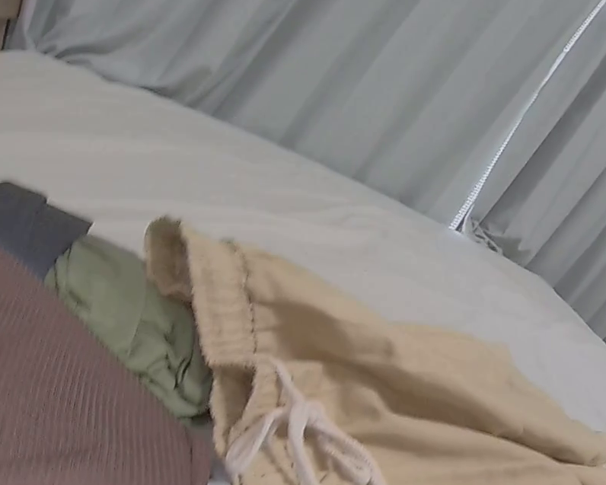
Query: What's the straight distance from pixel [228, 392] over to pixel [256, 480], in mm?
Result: approximately 50 mm
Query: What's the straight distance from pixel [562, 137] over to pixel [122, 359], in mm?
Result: approximately 1505 mm
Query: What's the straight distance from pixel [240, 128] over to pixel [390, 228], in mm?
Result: approximately 539 mm
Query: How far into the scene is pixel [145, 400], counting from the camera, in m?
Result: approximately 0.164 m
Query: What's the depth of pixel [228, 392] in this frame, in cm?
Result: approximately 19.4 cm
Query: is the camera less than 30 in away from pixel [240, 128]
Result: nope
